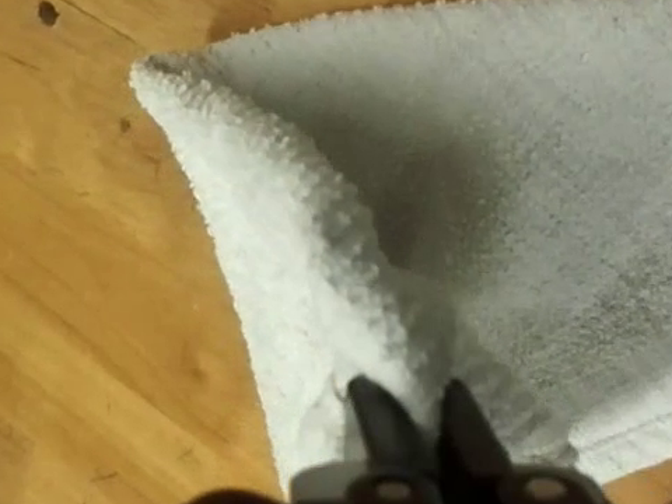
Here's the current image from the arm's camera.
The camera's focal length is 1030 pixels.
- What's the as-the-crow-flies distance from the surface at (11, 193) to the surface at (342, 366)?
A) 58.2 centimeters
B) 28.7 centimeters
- B
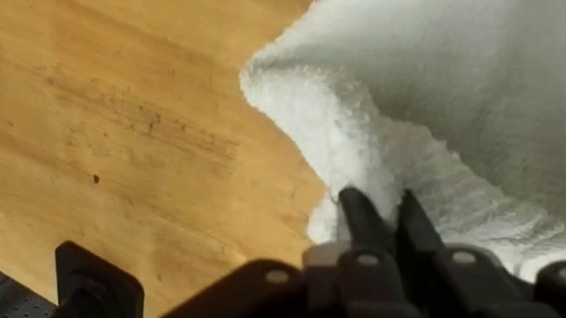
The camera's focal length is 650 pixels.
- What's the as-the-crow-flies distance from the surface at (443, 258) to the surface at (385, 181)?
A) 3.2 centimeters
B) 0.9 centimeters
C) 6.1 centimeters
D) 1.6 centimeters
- A
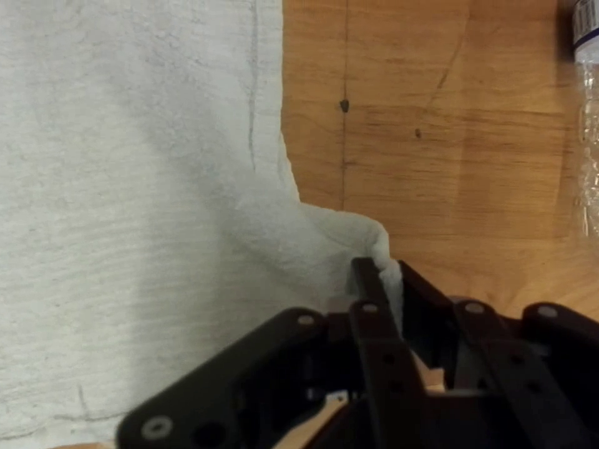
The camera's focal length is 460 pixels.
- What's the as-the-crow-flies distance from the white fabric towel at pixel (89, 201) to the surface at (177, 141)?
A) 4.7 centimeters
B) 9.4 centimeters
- A
